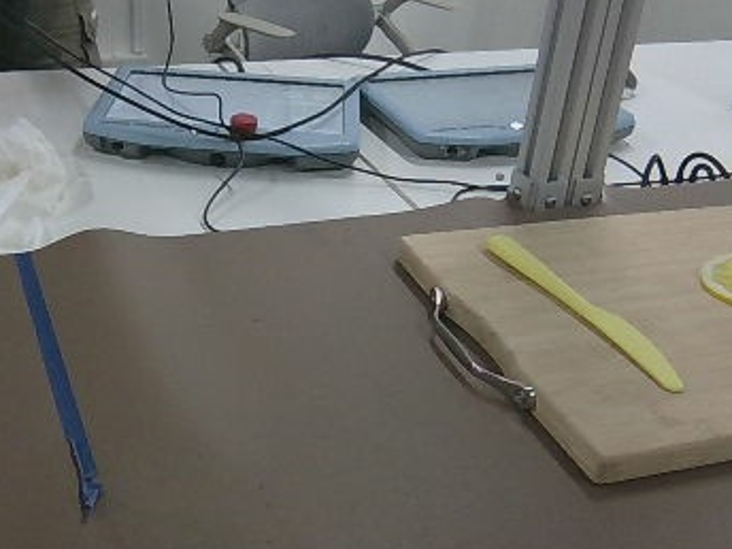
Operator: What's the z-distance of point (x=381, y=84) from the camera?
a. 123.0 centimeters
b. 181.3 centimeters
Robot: a
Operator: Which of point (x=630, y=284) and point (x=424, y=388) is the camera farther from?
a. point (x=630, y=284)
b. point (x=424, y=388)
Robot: a
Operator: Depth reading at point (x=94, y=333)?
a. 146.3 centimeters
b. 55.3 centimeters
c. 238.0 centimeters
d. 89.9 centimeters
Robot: b
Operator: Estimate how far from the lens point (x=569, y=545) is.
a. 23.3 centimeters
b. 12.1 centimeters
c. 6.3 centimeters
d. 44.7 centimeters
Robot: d
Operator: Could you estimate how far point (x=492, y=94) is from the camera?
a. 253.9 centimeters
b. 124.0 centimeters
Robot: b
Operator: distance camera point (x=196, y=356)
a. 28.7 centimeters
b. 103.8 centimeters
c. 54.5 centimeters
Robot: c
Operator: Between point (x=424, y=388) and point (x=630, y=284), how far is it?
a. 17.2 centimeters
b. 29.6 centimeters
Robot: a
